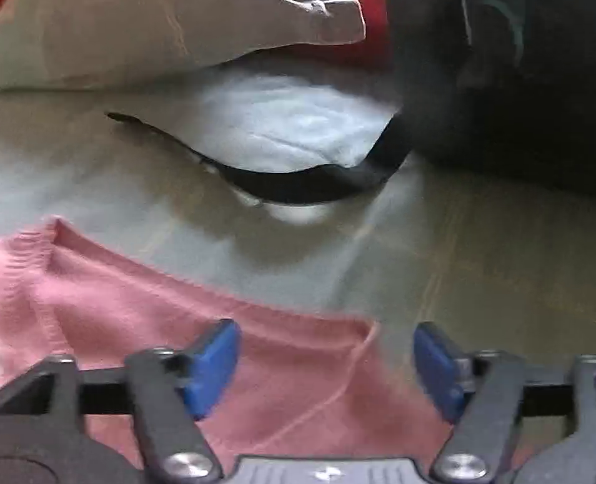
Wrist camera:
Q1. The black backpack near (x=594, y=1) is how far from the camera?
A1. About 17.7 cm from the camera.

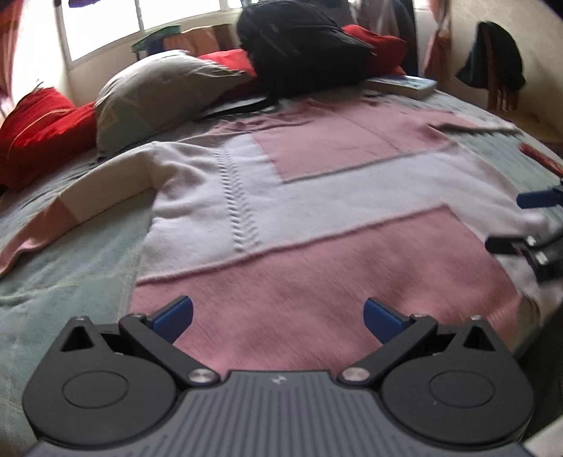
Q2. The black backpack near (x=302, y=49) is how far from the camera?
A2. About 52.5 cm from the camera.

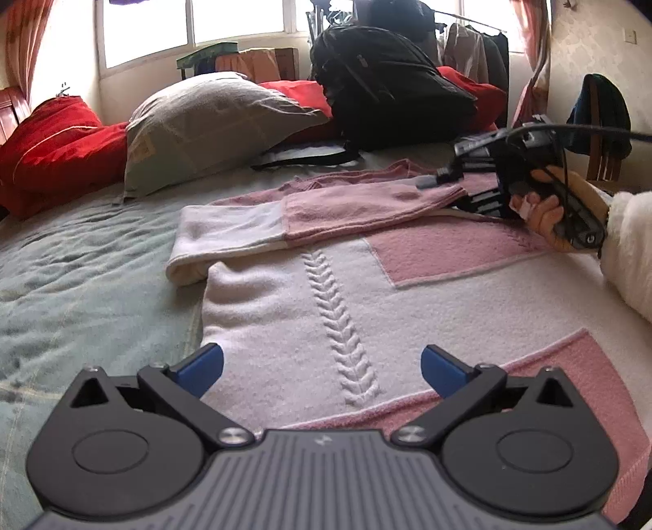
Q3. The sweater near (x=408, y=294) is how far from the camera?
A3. About 23.1 cm from the camera.

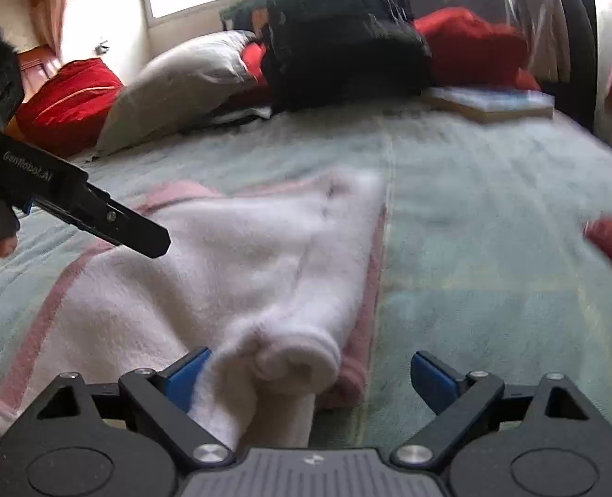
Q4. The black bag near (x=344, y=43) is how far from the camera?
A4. About 55.8 cm from the camera.

